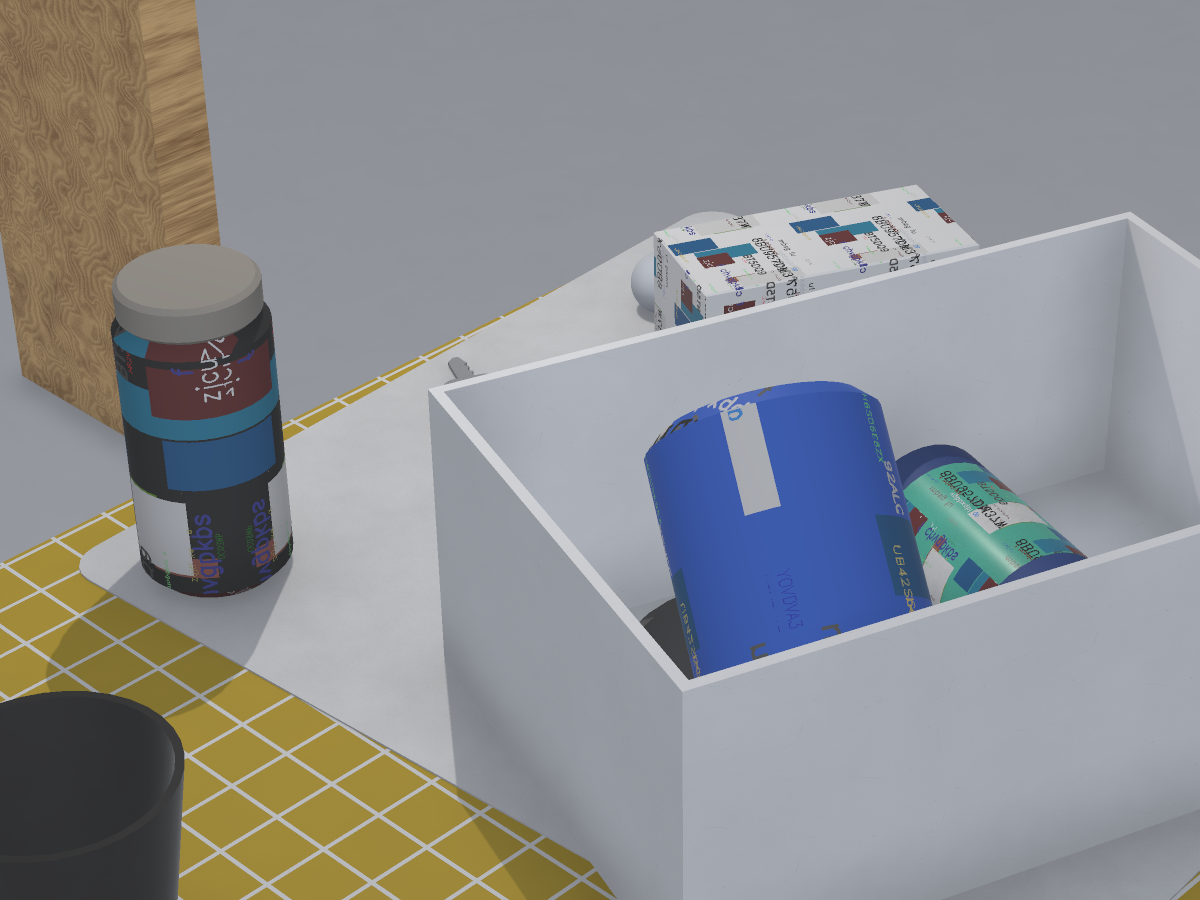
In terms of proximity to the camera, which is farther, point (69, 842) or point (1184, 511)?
point (1184, 511)

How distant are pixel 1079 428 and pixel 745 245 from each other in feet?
0.53

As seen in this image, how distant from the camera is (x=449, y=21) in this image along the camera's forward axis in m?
3.71

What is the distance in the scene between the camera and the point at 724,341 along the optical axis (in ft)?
3.31

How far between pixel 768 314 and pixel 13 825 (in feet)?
1.09

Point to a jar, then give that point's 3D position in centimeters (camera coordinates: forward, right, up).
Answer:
(202,419), at (101.7, -14.9, 1.1)

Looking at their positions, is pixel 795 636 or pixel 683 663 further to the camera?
pixel 683 663

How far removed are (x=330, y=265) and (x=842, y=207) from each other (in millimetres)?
1975

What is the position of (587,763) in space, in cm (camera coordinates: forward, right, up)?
(90.6, -0.4, -10.5)

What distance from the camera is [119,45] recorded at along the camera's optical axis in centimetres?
250.7

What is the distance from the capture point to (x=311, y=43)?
3.66m

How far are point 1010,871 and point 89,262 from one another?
193.0cm

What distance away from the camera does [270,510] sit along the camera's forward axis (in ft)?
3.46

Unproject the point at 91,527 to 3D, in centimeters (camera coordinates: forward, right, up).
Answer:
(111.3, -20.9, -3.2)

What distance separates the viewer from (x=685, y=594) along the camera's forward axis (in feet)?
3.01

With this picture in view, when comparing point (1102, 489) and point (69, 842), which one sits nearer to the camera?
point (69, 842)

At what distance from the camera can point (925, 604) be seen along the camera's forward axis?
910 millimetres

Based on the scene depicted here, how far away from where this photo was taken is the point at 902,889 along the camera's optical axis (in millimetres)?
897
